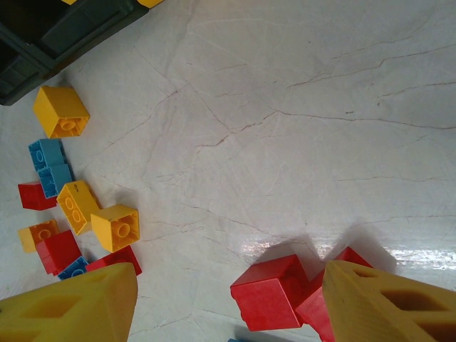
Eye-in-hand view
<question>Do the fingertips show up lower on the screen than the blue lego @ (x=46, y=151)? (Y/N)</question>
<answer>Y.</answer>
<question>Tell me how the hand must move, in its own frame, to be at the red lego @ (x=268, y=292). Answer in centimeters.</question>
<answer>Right: 2.4 centimeters / down: 6.5 centimeters / forward: 4.9 centimeters.</answer>
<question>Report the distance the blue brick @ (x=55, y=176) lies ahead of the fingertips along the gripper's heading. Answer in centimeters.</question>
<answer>19.7 centimeters.</answer>
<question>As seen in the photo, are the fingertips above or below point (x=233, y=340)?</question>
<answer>Above.</answer>
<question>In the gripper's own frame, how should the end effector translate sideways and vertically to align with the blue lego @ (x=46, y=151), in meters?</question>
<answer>Left: 0.196 meters / down: 0.041 meters.</answer>
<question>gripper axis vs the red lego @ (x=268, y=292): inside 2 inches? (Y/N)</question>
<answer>N.</answer>
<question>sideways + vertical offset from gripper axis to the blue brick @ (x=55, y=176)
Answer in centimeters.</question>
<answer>Left: 18.3 centimeters / down: 6.3 centimeters.</answer>
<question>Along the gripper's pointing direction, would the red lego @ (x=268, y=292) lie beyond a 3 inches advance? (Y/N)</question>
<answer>N.</answer>
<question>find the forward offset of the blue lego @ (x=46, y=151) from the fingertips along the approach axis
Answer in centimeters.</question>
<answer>21.1 centimeters.</answer>
